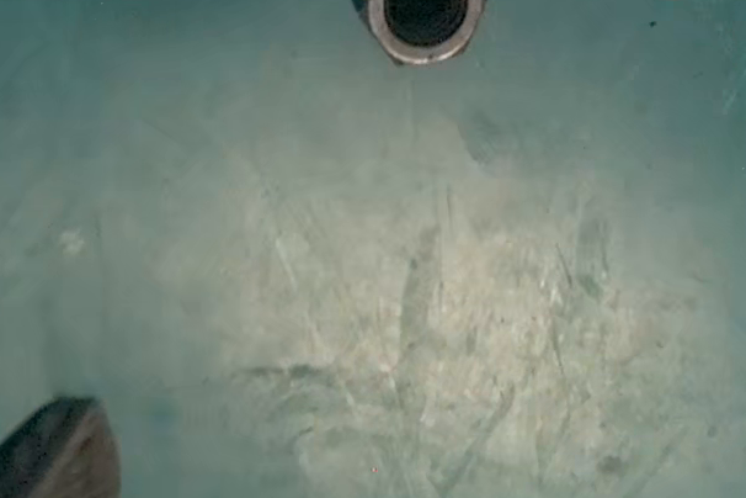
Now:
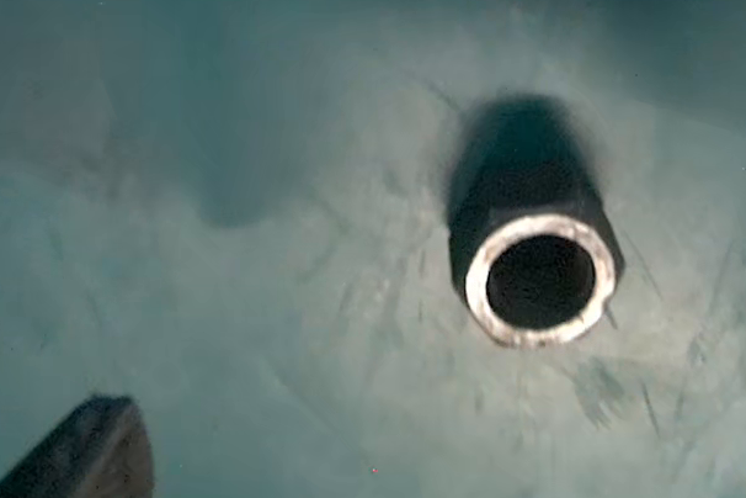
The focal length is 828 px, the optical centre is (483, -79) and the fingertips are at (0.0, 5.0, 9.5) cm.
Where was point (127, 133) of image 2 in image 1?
out of view
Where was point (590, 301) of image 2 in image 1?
[464, 20]
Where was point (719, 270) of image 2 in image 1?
[561, 14]
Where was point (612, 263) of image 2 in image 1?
out of view
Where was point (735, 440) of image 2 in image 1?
[590, 174]
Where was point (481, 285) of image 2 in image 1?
[380, 7]
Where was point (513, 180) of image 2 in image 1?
out of view
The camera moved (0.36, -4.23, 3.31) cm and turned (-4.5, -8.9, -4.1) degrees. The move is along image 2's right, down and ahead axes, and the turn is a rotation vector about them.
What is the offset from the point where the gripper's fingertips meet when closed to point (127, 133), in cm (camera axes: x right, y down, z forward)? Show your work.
Same point in image 1: out of view, so can't triangulate
Estimated depth: about 11.1 cm
Right of the camera: about -4.8 cm
Down from the camera: about 2.6 cm
Offset = (right, down, depth) - fingertips = (-4.8, 2.6, 11.1) - (0.0, 5.0, 9.5) = (-4.8, -2.4, 1.6) cm
Is that point where the fingertips would close? no
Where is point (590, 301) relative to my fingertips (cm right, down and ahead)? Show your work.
Same point in image 1: (464, 20)
Lens distortion: small
With the camera's turn undone = (464, 20) rotated by (4.5, 8.9, 4.1) degrees = (588, -42)
Parallax in y = -42 - 301 = -343 px
Pixels from centre = -42 - (-79) = 37 px
Depth = (focal length * move down - pixels from centre * move ahead) / parallax = (828 * (-4.23) - 37 * 3.31) / (-343) = (-3502.44 - 122.47) / (-343) = -3624.91 / (-343) = 10.6 cm
Right of the camera: about 1.4 cm
Down from the camera: about 4.5 cm
Offset = (right, down, depth) - fingertips = (1.4, 4.5, 10.6) - (0.0, 5.0, 9.5) = (1.4, -0.5, 1.1) cm
Is that point where the fingertips would close? maybe
